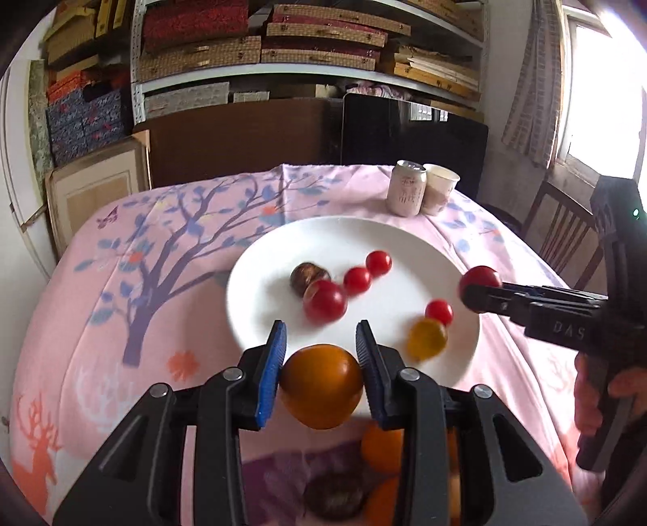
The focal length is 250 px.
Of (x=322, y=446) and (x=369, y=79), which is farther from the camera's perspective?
(x=369, y=79)

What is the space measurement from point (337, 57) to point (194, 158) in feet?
2.560

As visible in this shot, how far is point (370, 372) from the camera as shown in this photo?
8.5 cm

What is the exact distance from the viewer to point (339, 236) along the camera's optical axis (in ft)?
1.070

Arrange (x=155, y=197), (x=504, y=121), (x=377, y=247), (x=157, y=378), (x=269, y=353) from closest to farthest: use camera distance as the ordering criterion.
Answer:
1. (x=269, y=353)
2. (x=157, y=378)
3. (x=377, y=247)
4. (x=155, y=197)
5. (x=504, y=121)

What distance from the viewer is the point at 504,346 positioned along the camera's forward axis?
0.217 m

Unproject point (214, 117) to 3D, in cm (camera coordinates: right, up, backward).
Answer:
(-44.6, 62.7, -84.3)

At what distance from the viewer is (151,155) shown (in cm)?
82.3

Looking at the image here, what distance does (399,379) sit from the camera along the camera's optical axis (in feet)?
0.238

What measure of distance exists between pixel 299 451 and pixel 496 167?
67.34 inches

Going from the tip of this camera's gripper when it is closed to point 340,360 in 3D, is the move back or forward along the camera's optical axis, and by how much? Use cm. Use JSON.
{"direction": "back", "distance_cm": 3.6}

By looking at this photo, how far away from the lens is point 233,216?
388mm

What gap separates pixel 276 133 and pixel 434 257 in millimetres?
939

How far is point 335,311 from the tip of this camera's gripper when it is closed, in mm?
85

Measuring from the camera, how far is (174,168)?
35.22 inches

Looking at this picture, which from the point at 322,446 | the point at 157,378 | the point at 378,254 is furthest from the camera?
the point at 378,254

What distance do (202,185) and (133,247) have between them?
0.703ft

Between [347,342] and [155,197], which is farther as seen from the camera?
[155,197]

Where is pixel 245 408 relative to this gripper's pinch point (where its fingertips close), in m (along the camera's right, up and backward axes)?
(-0.022, -0.008, 0.067)

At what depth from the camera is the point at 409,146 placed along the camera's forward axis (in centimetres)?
106.4

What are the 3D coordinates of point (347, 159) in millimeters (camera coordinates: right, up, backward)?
(122, 481, -1044)

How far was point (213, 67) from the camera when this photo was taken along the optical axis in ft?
2.322

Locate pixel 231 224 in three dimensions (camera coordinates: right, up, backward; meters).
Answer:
(-0.139, 0.066, -0.371)

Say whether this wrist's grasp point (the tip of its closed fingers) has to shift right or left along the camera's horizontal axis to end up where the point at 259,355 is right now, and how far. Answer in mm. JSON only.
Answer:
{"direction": "left", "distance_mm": 23}

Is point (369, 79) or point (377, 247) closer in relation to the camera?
point (377, 247)

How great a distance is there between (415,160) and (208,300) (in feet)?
3.939

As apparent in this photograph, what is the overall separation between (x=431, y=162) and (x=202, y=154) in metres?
1.122
